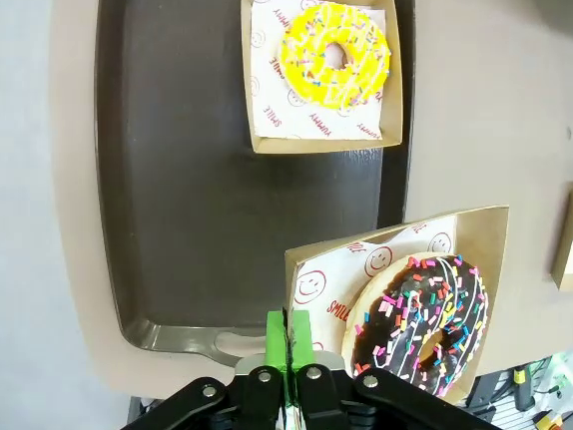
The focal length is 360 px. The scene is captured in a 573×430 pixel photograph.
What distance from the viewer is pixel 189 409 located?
0.086 metres

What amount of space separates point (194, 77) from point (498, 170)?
13.19 inches

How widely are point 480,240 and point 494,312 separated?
0.310 metres

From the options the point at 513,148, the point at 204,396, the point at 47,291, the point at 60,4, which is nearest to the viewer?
the point at 204,396

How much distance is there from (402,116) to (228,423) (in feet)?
0.959

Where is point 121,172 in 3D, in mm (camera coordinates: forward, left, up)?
(322, 159, 42)

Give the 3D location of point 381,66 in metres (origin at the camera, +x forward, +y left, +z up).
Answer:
(0.280, -0.080, 0.125)

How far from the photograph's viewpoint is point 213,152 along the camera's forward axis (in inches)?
12.84

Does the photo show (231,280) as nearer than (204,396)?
No

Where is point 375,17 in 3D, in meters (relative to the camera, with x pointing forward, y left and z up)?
(0.276, -0.078, 0.172)

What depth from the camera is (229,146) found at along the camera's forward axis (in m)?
0.326

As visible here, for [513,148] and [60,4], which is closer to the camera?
[60,4]

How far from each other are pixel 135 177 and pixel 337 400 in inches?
11.83

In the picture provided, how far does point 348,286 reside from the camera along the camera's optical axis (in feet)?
0.514

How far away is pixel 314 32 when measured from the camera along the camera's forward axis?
26.6 centimetres

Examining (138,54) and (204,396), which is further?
(138,54)

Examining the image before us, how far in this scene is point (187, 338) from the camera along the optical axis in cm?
36.6

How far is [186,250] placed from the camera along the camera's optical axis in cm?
35.1

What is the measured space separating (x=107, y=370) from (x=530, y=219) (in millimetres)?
563

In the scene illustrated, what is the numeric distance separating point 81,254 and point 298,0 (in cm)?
33.6

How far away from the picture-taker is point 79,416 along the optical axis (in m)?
1.471

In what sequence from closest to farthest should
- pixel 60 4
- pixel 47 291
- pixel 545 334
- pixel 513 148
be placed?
1. pixel 60 4
2. pixel 513 148
3. pixel 545 334
4. pixel 47 291

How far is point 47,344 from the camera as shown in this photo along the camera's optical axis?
4.379 ft
